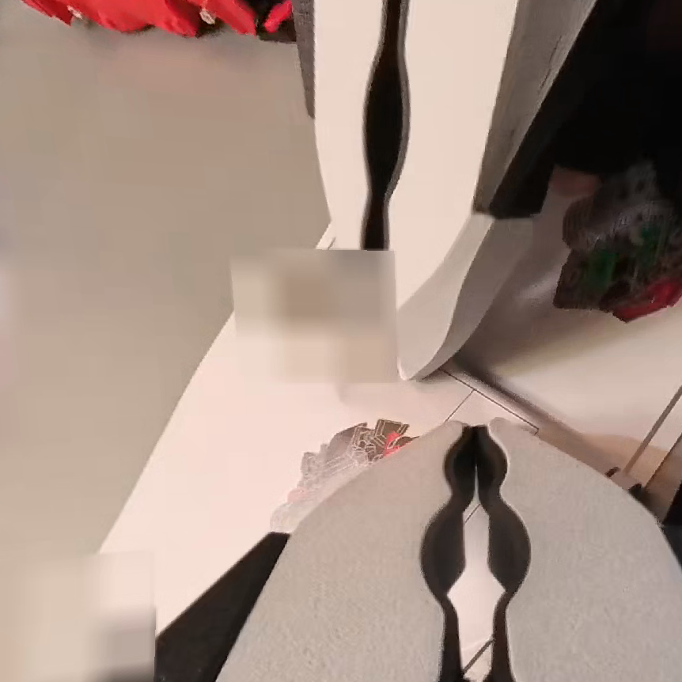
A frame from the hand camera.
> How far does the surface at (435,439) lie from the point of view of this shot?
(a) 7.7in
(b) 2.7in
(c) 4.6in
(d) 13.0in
(c) 4.6in
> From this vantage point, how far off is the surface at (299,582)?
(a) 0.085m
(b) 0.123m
(a) 0.085m
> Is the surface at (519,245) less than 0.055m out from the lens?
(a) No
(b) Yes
(a) No
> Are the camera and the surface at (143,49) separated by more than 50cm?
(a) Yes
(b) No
(b) No
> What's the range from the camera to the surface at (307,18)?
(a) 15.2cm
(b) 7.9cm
(a) 15.2cm
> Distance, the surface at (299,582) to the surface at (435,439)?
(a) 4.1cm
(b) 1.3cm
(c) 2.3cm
(a) 4.1cm
